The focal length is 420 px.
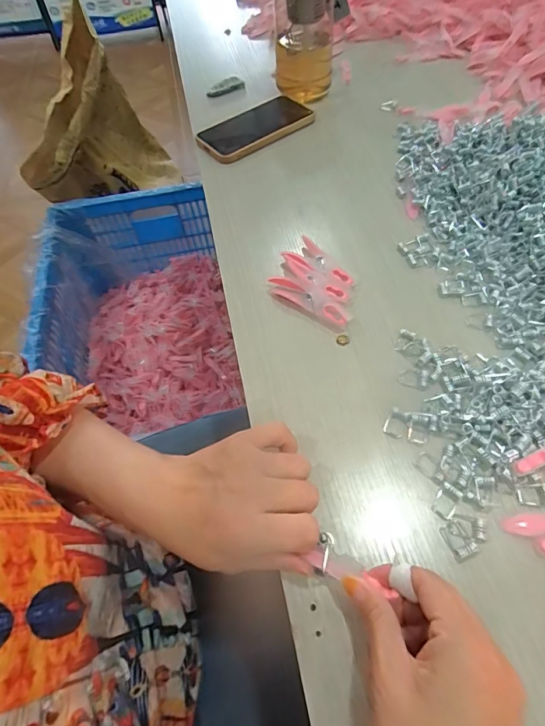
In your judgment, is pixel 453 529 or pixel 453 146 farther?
pixel 453 146

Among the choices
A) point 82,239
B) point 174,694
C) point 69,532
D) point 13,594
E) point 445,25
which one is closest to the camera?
point 13,594

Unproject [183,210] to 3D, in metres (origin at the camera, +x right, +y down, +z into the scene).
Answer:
(-0.229, -0.401, 1.049)

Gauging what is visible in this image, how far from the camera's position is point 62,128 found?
0.982 metres

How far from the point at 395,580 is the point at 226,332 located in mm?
830

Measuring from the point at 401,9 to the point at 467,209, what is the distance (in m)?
0.505

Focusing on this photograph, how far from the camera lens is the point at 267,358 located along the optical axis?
0.376m

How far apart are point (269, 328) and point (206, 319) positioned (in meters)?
0.686

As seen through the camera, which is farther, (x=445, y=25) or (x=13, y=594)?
(x=445, y=25)

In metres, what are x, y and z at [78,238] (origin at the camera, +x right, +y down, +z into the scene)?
(-0.466, -0.306, 0.997)

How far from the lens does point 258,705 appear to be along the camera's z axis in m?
0.406

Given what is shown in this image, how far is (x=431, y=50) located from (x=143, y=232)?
2.572 ft

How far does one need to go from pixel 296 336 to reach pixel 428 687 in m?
0.249

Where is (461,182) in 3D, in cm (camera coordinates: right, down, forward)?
(20.7, -19.9, 42.6)

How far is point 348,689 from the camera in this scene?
261 millimetres

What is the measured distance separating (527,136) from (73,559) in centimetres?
53.8

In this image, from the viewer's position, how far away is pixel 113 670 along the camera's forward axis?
28.3cm

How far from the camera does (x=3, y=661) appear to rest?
0.660ft

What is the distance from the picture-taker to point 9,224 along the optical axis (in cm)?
148.6

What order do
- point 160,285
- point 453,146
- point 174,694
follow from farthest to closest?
point 160,285, point 453,146, point 174,694

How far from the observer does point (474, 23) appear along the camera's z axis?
606 millimetres

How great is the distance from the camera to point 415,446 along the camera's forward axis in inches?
12.63

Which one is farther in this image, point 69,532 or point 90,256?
point 90,256
